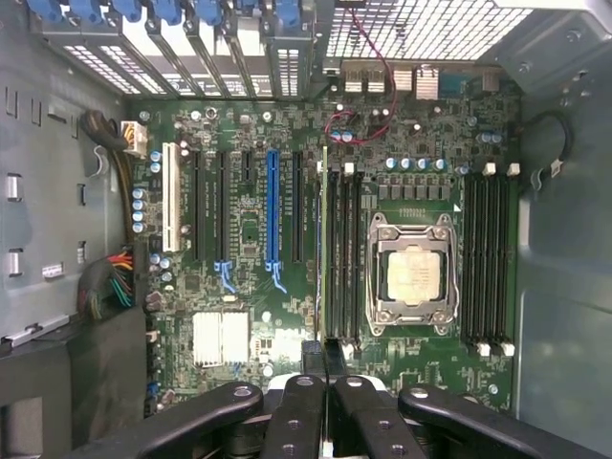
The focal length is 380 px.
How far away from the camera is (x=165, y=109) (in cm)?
30.6

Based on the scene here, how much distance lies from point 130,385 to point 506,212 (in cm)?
32.0

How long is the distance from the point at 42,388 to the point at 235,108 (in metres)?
0.230

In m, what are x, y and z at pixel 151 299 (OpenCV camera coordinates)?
(-0.124, 0.053, 0.302)

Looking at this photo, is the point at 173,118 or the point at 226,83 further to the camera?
the point at 173,118

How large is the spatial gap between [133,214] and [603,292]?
0.334 metres

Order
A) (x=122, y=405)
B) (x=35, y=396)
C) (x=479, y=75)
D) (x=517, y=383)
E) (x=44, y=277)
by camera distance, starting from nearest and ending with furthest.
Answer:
(x=35, y=396) → (x=44, y=277) → (x=122, y=405) → (x=479, y=75) → (x=517, y=383)

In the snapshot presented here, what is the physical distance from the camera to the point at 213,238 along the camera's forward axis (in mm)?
311

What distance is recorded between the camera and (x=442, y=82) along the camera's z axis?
300mm

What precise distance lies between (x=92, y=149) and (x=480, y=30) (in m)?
0.267

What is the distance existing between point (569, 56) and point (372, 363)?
0.835 ft

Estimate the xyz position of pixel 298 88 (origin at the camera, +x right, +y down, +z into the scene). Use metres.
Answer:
(-0.005, -0.109, 0.281)

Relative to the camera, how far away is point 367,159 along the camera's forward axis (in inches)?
12.28

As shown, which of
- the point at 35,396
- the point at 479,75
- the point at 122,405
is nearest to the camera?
the point at 35,396

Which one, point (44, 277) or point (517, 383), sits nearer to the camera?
point (44, 277)

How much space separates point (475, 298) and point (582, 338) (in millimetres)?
81

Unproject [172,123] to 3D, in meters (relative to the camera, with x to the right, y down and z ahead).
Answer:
(-0.108, -0.090, 0.307)

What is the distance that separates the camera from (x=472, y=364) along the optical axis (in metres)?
0.321

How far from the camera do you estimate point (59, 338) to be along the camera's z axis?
0.660 feet

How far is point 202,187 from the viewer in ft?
1.003

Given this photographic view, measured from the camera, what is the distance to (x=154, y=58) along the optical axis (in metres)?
0.231

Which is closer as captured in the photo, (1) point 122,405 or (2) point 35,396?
(2) point 35,396

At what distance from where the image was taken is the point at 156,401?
0.311 m
